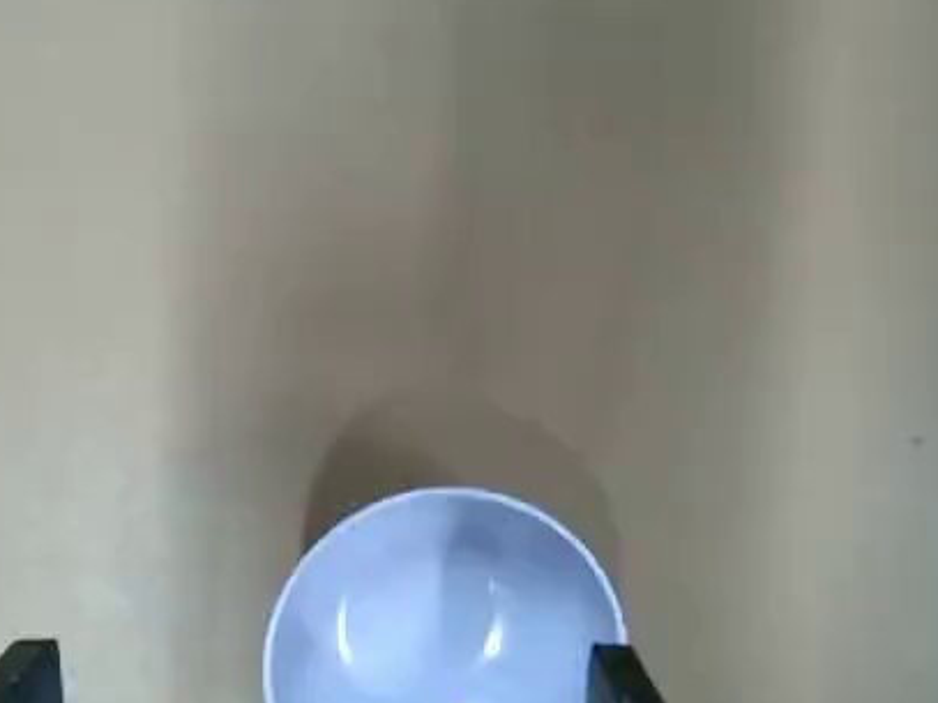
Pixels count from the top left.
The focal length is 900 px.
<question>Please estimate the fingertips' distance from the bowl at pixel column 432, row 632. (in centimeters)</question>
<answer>23.0</answer>
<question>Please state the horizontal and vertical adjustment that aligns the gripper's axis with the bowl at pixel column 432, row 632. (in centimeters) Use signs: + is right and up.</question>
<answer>2.8, -8.8</answer>
